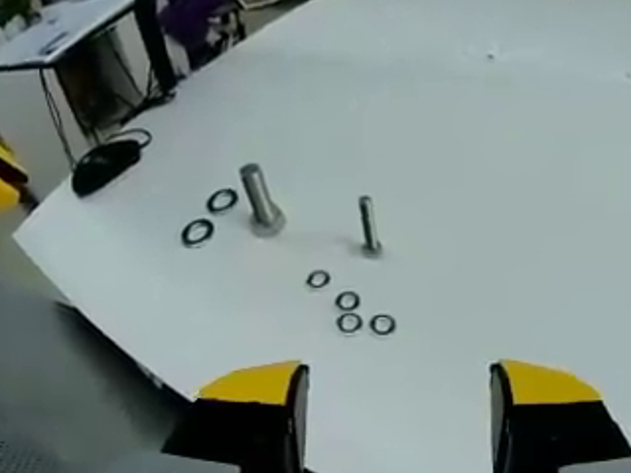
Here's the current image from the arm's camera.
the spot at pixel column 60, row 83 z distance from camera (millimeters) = 1643
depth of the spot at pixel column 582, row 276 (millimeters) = 278
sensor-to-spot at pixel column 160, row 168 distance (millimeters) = 497
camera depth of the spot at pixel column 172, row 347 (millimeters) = 318
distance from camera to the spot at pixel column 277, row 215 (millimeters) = 379
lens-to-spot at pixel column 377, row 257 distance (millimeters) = 340
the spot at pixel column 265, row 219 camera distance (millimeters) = 374
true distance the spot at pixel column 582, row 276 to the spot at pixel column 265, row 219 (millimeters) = 274
